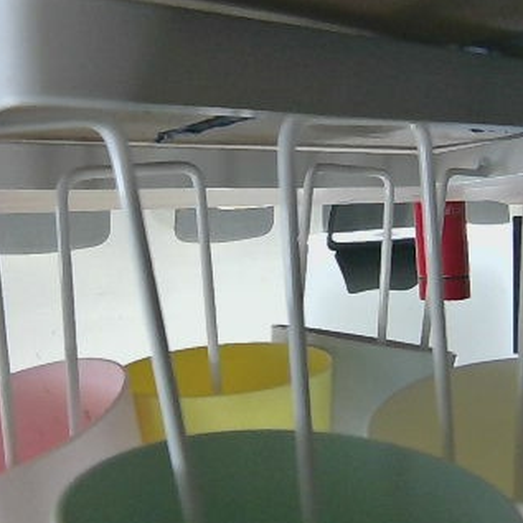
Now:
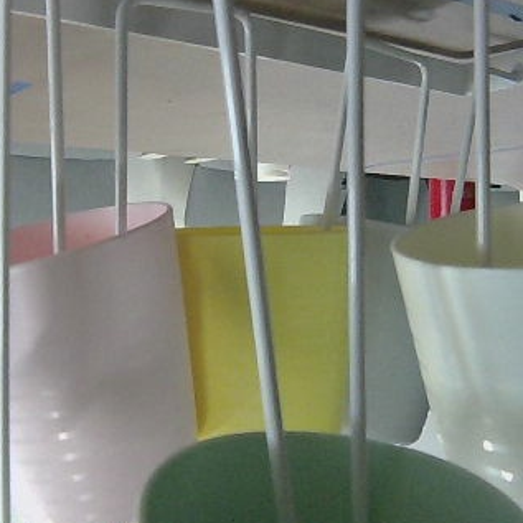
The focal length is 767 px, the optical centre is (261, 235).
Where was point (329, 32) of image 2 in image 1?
hidden
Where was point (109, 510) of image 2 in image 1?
out of view
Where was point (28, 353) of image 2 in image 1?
out of view
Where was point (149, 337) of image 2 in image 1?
out of view
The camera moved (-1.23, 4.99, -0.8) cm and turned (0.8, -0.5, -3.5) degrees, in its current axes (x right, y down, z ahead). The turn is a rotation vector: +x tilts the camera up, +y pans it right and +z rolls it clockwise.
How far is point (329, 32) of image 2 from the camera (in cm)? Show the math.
Same point in image 1: hidden, so can't triangulate
Depth ≈ 29.1 cm
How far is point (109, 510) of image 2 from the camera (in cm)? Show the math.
Same point in image 1: out of view, so can't triangulate
Depth ≈ 20.9 cm
